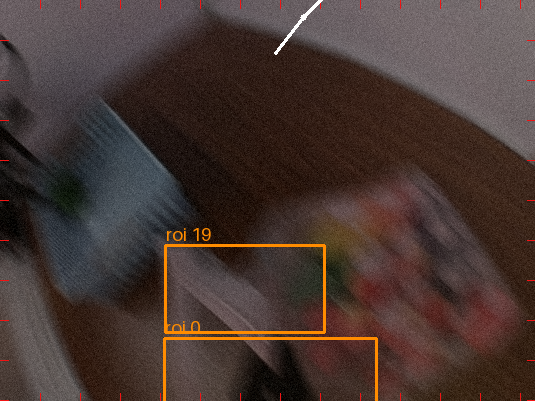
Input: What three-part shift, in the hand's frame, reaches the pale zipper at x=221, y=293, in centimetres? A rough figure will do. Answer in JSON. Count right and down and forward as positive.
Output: {"right_cm": -2, "down_cm": -2, "forward_cm": 1}
